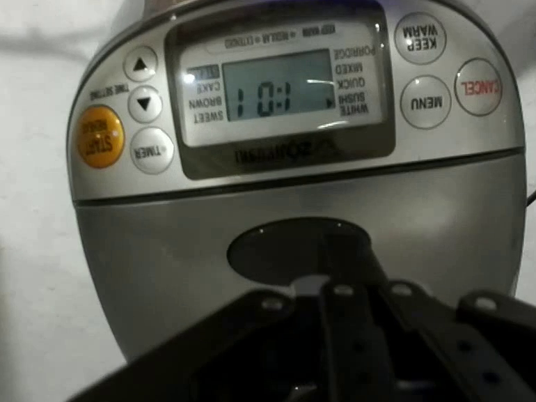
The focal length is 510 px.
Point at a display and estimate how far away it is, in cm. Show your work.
Location: (280, 84)
Opposite edges: (225, 92), (333, 78)
Size in the image = √((333 − 225)² + (92 − 78)²) = 109 px
True size ≈ 4.5 cm
Depth = focal length × true size ÷ size in the image = 510 × 4.5 ÷ 109 = 21.1 cm
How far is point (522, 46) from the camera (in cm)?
36.6
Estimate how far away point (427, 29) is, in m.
0.207
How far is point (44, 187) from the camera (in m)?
0.445
